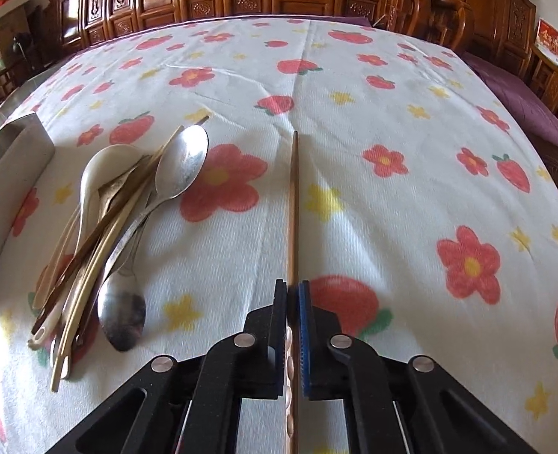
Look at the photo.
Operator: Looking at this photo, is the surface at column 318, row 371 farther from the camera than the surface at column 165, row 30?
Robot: no
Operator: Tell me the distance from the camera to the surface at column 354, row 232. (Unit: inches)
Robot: 5.8 inches
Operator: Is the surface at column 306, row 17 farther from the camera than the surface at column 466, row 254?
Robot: yes
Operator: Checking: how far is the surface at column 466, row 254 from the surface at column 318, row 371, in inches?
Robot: 5.1 inches
